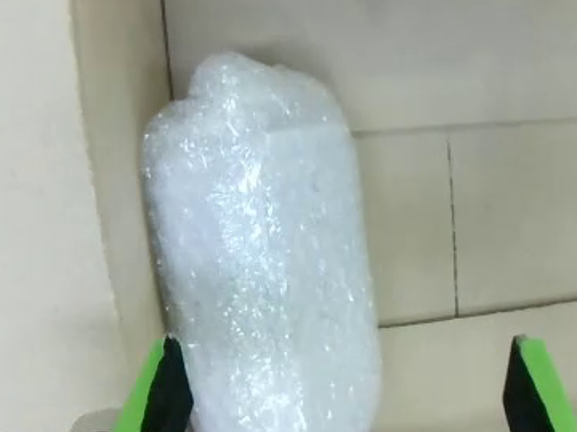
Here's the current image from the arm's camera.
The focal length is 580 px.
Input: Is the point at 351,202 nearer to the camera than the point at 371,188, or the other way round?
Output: point at 351,202
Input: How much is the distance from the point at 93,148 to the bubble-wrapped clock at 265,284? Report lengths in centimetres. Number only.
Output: 6.9
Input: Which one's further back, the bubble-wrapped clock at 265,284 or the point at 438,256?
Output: point at 438,256
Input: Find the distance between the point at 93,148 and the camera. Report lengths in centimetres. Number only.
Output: 16.0
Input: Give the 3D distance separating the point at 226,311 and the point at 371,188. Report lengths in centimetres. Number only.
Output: 10.1
